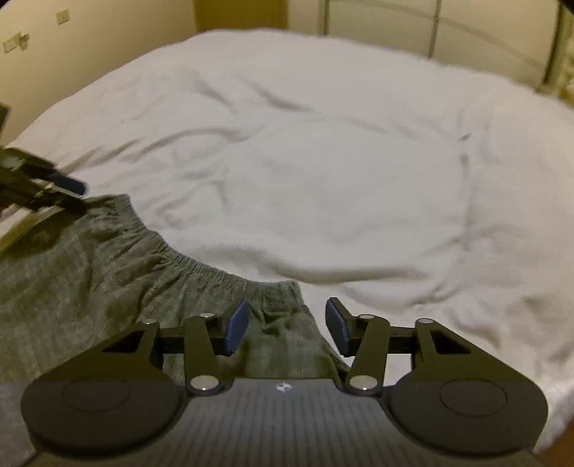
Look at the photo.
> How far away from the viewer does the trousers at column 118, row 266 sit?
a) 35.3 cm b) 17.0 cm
b)
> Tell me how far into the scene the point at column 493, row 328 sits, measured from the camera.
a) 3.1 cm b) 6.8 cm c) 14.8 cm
c)
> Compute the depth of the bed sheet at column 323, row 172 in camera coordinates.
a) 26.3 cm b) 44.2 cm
a)
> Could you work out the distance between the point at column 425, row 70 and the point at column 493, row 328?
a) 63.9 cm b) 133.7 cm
a)
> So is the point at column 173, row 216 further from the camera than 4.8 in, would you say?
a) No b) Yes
b)
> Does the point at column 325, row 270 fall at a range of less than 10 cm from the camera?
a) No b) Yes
a)
